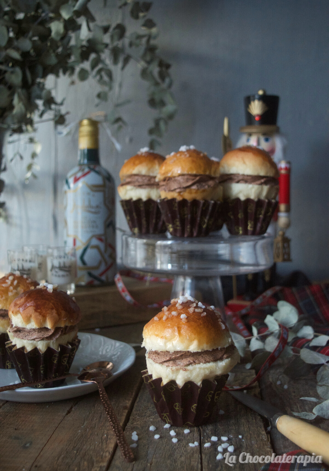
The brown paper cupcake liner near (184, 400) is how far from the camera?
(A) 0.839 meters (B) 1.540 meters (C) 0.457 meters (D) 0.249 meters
C
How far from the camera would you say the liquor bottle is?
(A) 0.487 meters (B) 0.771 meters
B
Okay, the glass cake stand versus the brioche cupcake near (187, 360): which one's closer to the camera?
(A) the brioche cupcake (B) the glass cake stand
A
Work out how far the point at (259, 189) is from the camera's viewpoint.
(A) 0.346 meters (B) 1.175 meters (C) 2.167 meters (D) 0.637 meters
D
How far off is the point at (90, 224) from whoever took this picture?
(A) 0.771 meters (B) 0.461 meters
A
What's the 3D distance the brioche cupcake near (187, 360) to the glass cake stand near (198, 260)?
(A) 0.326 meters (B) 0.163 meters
B
